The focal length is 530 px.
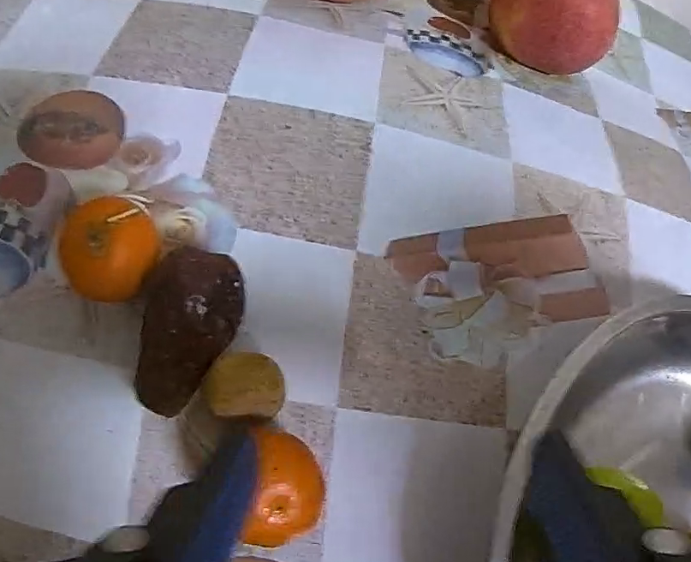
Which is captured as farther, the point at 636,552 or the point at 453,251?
the point at 453,251

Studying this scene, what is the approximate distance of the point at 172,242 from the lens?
0.191 metres

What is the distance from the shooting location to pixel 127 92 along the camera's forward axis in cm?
20.9

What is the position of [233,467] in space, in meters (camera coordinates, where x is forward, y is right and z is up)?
(0.091, -0.021, -0.034)

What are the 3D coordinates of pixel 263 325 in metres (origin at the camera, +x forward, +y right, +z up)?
(0.186, -0.029, -0.016)

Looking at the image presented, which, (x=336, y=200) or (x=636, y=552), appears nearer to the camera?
(x=636, y=552)

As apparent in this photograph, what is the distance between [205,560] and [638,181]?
0.890 ft

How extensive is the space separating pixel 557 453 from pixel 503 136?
0.180 metres

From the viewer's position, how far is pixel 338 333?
19.0 cm

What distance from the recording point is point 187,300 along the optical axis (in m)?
0.155

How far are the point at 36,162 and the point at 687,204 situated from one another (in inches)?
12.96

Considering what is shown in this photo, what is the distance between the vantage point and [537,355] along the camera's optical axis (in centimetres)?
20.3

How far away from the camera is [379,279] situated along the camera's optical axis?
20.1cm

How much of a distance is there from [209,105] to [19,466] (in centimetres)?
16.2

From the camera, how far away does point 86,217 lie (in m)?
0.157

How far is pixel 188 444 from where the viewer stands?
16.4 cm

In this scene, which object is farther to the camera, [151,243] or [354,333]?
[354,333]

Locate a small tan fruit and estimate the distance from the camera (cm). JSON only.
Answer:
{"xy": [244, 385], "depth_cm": 15.7}
